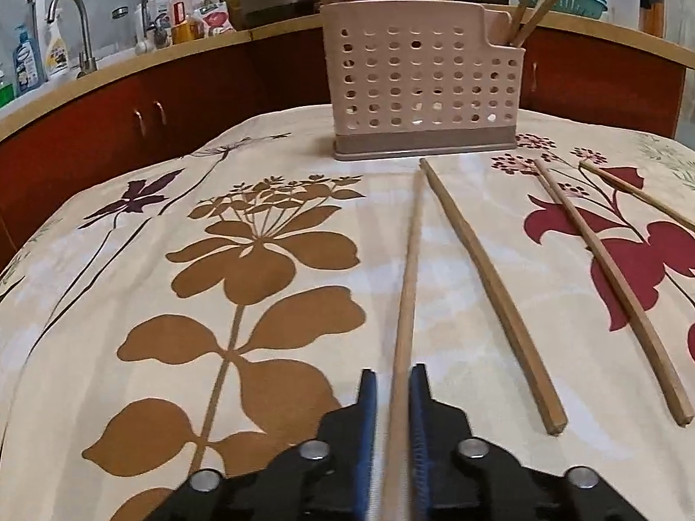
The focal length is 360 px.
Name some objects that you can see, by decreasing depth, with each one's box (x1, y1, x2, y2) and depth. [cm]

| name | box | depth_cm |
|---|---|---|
| wooden chopstick | [420, 159, 567, 435] | 11.5 |
| wooden chopstick | [535, 160, 695, 426] | 10.8 |

